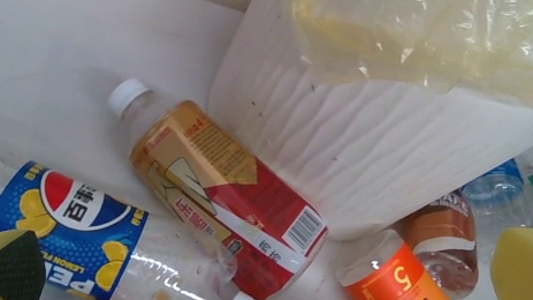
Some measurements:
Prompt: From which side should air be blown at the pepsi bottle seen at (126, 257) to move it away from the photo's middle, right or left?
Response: right

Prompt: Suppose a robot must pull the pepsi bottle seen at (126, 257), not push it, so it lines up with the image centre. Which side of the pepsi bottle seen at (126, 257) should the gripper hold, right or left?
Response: right

